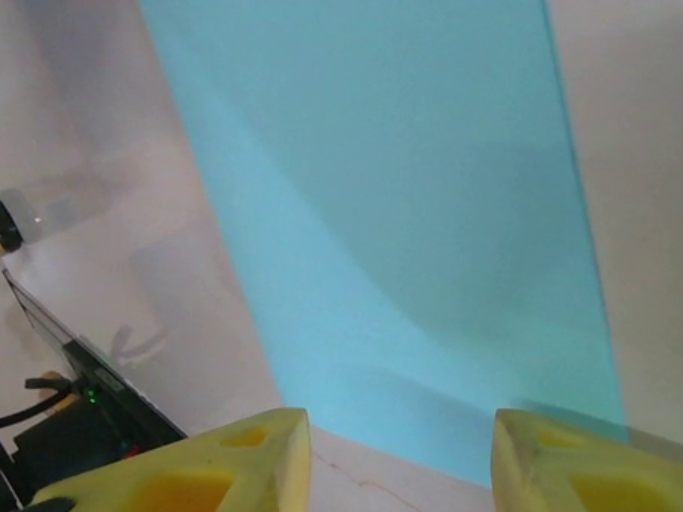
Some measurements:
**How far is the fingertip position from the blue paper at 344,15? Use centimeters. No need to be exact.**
Something like 7cm.

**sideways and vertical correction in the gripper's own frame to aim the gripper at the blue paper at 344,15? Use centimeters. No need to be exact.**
You'd move 1cm left and 6cm up.

